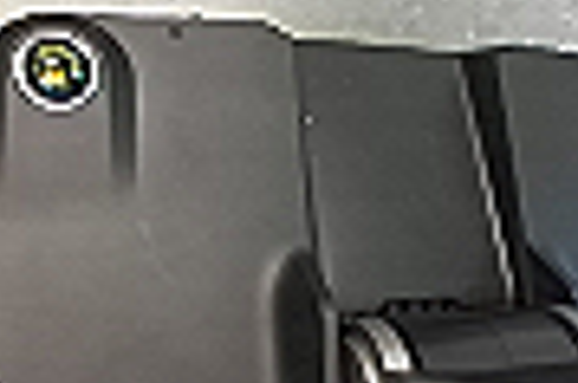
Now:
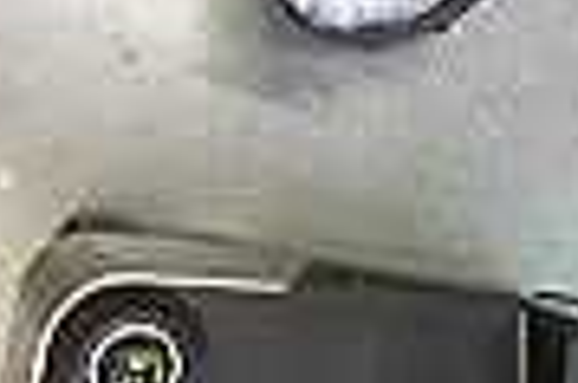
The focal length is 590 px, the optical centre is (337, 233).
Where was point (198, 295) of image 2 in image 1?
[112, 22]
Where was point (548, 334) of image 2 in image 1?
[479, 57]
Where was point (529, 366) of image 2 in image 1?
[470, 95]
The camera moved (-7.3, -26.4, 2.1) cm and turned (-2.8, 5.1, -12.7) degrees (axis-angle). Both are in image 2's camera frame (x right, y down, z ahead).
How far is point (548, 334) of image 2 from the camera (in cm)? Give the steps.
In image 1: (479, 57)
Lens distortion: small
With the camera's turn undone = (479, 57) rotated by (2.8, -5.1, 12.7) degrees = (464, 59)
Parallax in y = 59 - 334 = -275 px
Pixels from centre = 59 - 233 = -174 px
Depth = (focal length * move down - pixels from centre * move ahead) / parallax = (590 * (-26.4) - (-174) * 2.1) / (-275) = (-15576 - (-365.4)) / (-275) = -15210.6 / (-275) = 55.3 cm
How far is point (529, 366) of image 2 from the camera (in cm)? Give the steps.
In image 1: (470, 95)
Lens distortion: small
With the camera's turn undone = (470, 95) rotated by (2.8, -5.1, 12.7) degrees = (447, 94)
Parallax in y = 94 - 366 = -272 px
Pixels from centre = 94 - 233 = -139 px
Depth = (focal length * move down - pixels from centre * move ahead) / parallax = (590 * (-26.4) - (-139) * 2.1) / (-272) = (-15576 - (-291.9)) / (-272) = -15284.1 / (-272) = 56.2 cm
